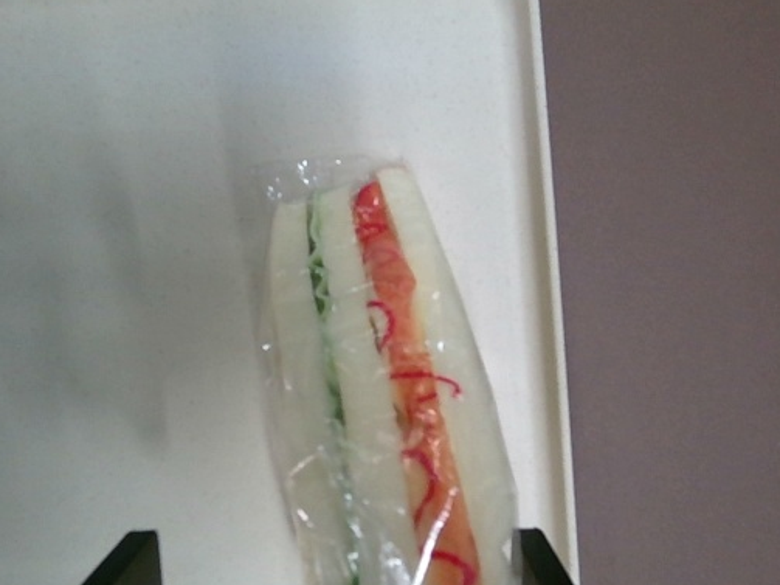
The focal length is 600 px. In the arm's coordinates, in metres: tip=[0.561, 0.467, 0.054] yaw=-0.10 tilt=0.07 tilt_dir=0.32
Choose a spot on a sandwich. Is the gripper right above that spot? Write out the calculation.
Sandwich: pixel (388, 438)
Going straight down, the gripper lands at: (341, 535)
Offset right in the picture ≈ 0.012 m
Offset up in the picture ≈ 0.030 m
Picture right, in the arm's axes = (cos(yaw), sin(yaw)) = (cos(-0.10), sin(-0.10)) = (0.995, -0.100)
Picture up, in the arm's axes = (-sin(yaw), cos(yaw)) = (0.100, 0.995)
Move = offset right · picture right + offset up · picture up = 0.012 · (0.995, -0.100) + 0.030 · (0.100, 0.995) = (0.015, 0.029) m
New position = tip + move = (0.561, 0.467) + (0.015, 0.029) = (0.576, 0.496) m
Length of the move = √(0.015² + 0.029²) = 0.033 m
Lined up (within 0.02 m)? 0.033 ≥ 0.02, so no
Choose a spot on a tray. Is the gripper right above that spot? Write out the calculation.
Tray: pixel (109, 266)
Going straight down, the gripper lands at: (341, 535)
Offset right in the picture ≈ -0.076 m
Offset up in the picture ≈ 0.072 m
Picture right, in the arm's axes = (cos(yaw), sin(yaw)) = (cos(-0.10), sin(-0.10)) = (0.995, -0.100)
Picture up, in the arm's axes = (-sin(yaw), cos(yaw)) = (0.100, 0.995)
Move = offset right · picture right + offset up · picture up = -0.076 · (0.995, -0.100) + 0.072 · (0.100, 0.995) = (-0.068, 0.079) m
New position = tip + move = (0.561, 0.467) + (-0.068, 0.079) = (0.493, 0.546) m
Length of the move = √((-0.068)² + 0.079²) = 0.104 m
Lined up (within 0.02 m)? 0.104 ≥ 0.02, so no
